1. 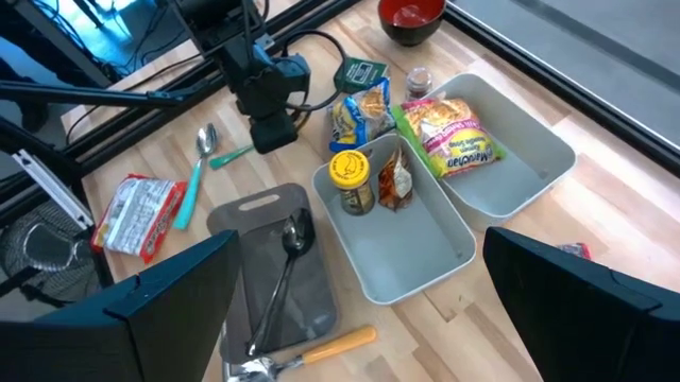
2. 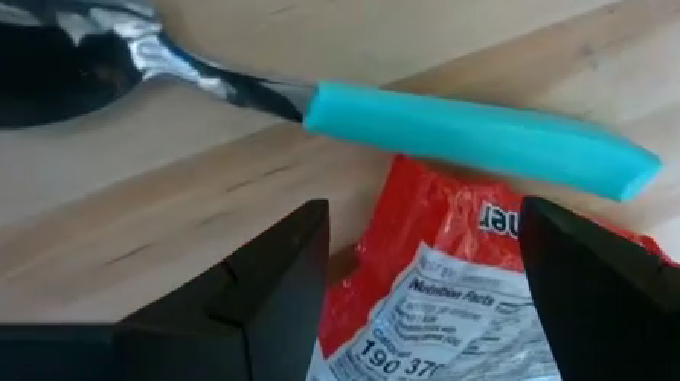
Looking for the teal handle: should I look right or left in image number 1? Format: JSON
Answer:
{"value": "left"}
